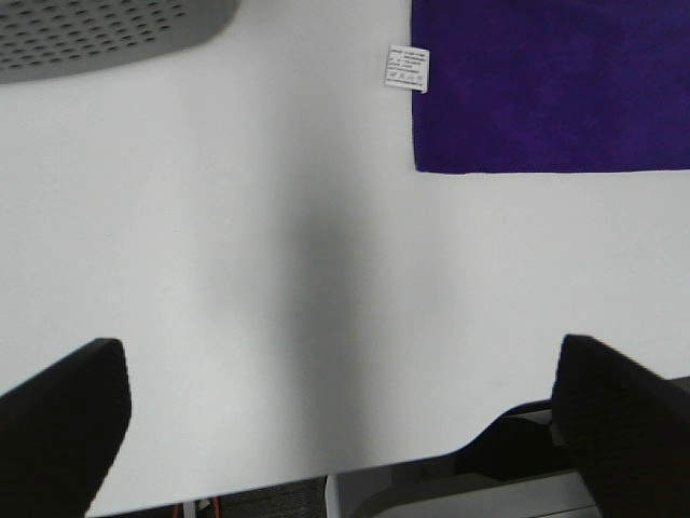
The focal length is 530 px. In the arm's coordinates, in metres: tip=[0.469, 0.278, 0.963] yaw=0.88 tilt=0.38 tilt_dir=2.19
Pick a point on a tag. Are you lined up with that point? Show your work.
Tag: pixel (409, 67)
Spot straight below the gripper: (298, 285)
Offset right in the image ≈ 0.069 m
Offset up in the image ≈ 0.144 m
Image right, in the arm's axes = (cos(yaw), sin(yaw)) = (cos(0.88), sin(0.88)) = (0.637, 0.771)
Image up, in the arm's axes = (-sin(yaw), cos(yaw)) = (-0.771, 0.637)
Move = offset right × image right + offset up × image up = 0.069 × (0.637, 0.771) + 0.144 × (-0.771, 0.637) = (-0.067, 0.145) m
Goal = tip + move = (0.469, 0.278) + (-0.067, 0.145) = (0.402, 0.423) m
Length of the move = √((-0.067)² + 0.145²) = 0.160 m
Lined up (within 0.02 m)? 0.160 ≥ 0.02, so no
